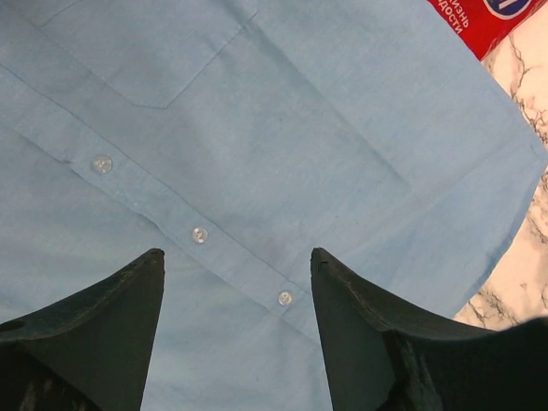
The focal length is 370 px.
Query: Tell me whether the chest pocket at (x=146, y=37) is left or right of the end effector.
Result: left
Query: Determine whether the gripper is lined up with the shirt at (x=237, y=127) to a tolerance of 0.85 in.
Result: no
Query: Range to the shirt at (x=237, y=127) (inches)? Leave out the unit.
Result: 10.2
